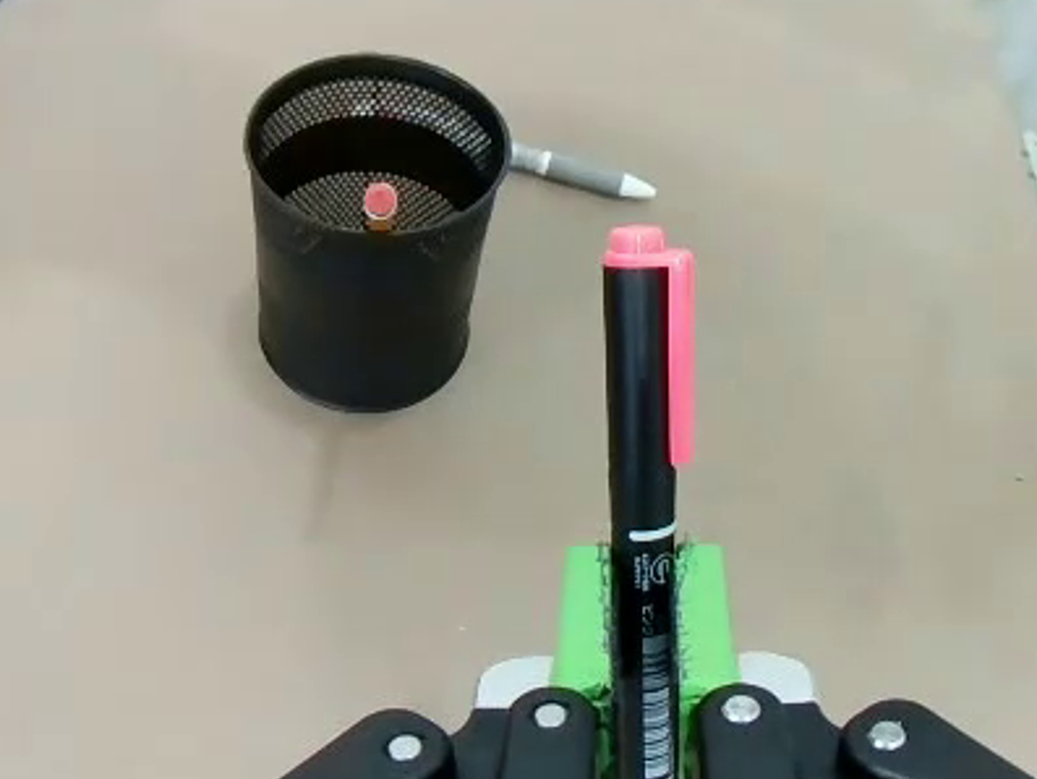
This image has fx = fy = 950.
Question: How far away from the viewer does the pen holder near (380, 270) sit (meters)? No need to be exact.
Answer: Close to 0.27 m.

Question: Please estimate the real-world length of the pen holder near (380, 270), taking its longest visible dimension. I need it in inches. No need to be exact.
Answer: around 5 in

